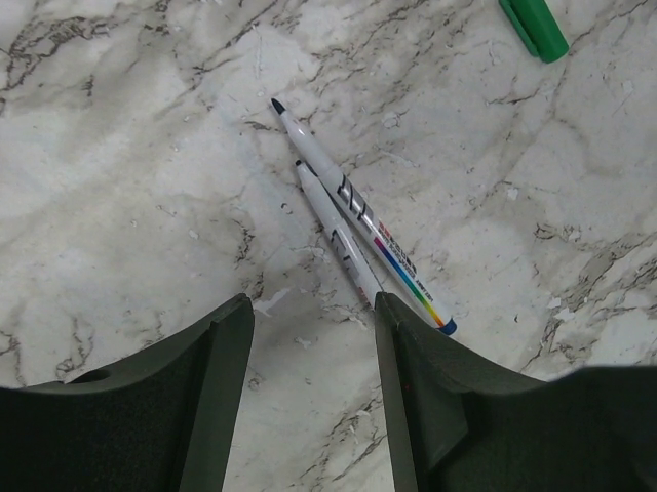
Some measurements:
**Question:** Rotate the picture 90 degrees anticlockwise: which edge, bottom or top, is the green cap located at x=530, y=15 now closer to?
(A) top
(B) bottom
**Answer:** (A) top

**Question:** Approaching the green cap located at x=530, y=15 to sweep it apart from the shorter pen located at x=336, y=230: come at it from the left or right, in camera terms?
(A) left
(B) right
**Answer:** (A) left

